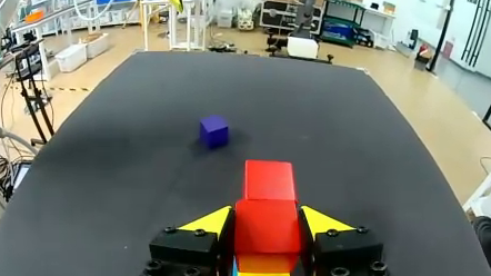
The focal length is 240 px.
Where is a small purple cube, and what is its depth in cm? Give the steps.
Location: (214, 127)
Endpoints: (214, 116), (214, 147)
Size in pixels = 147 - 116 = 31 px
True size ≈ 4.3 cm
Depth = focal length · true size / size in pixels = 240 · 4.3 / 31 = 33.3 cm
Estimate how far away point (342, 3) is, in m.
3.515
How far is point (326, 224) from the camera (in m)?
0.087
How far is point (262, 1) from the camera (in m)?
3.328
